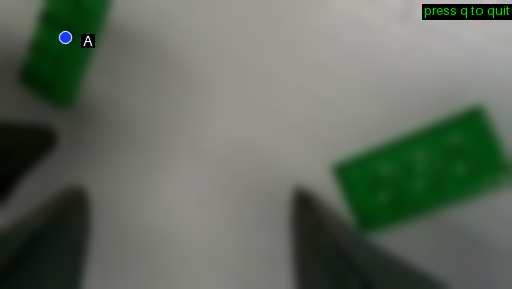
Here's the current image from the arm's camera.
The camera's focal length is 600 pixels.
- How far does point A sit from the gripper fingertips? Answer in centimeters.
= 18.1
